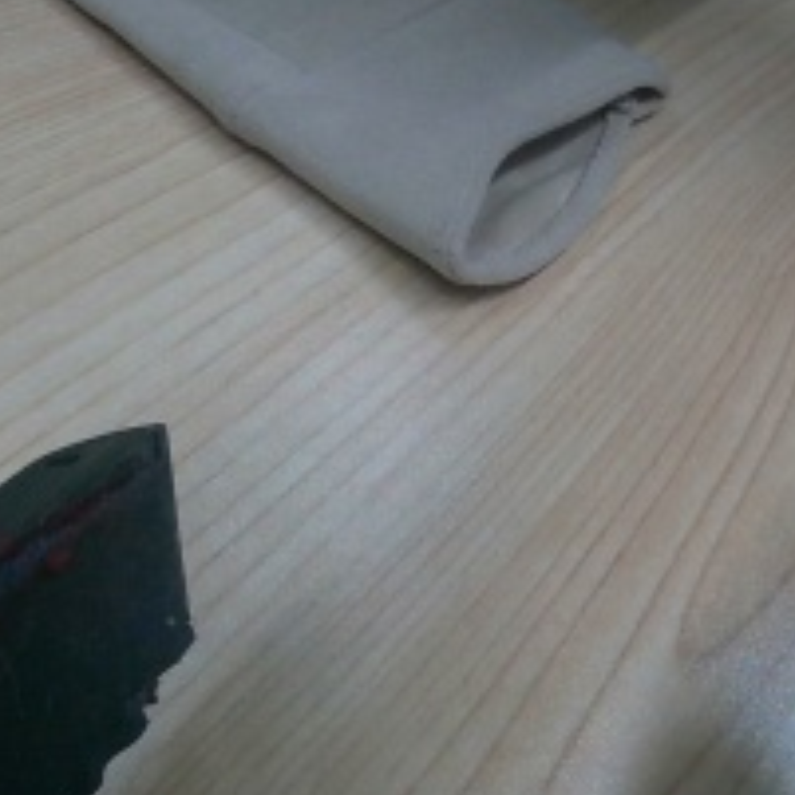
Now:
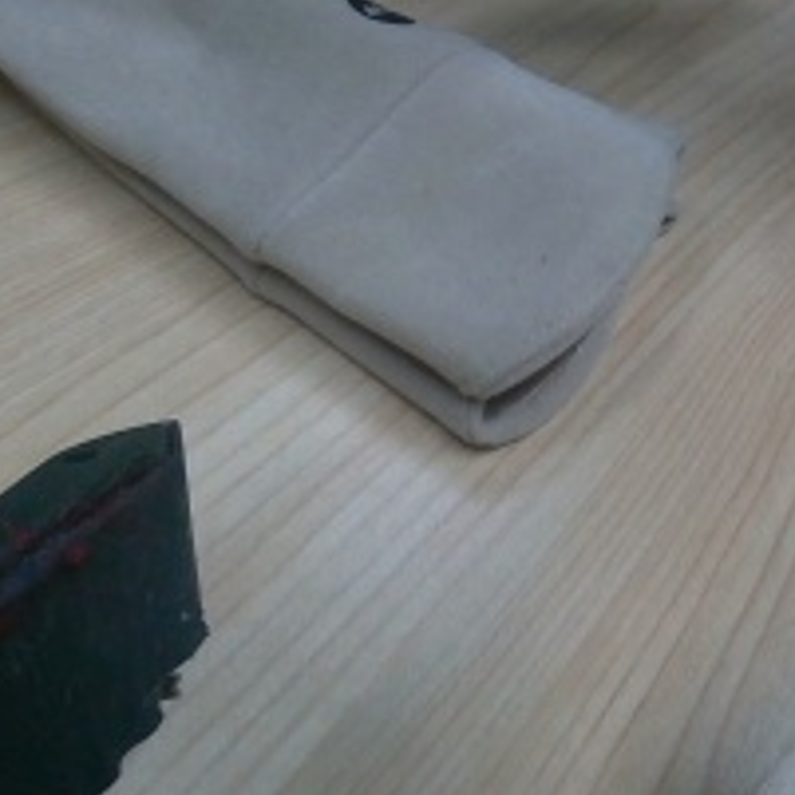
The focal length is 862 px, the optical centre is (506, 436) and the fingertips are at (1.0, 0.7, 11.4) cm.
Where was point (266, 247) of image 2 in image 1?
[241, 119]
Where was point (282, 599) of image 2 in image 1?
[254, 435]
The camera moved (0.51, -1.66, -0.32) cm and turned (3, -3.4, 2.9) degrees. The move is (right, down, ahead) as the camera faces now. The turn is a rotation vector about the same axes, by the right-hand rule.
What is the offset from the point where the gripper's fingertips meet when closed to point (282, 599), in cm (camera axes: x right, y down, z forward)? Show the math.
Match in image 1: (254, 435)
Lens distortion: small
With the camera's turn undone = (254, 435) rotated by (-3, 3.4, -2.9) degrees = (310, 491)
Disparity in y = 491 - 599 = -108 px
Pixels from centre = 491 - 436 = 55 px
Depth = (focal length * move down - pixels from centre * move ahead) / disparity = (862 * (-1.66) - 55 * (-0.32)) / (-108) = (-1430.92 - (-17.6)) / (-108) = -1413.32 / (-108) = 13.1 cm
Right of the camera = (x - centre x) * depth / focal length = (282 - 506) * 13.1 / 862 = -3.4 cm
Down from the camera = (y - centre y) * depth / focal length = (599 - 436) * 13.1 / 862 = 2.5 cm
From the fingertips = (right, down, depth) - fingertips = (-3.4, 2.5, 13.1) - (1.0, 0.7, 11.4) = (-4.4, 1.8, 1.7) cm
Is that point where the fingertips would close? no
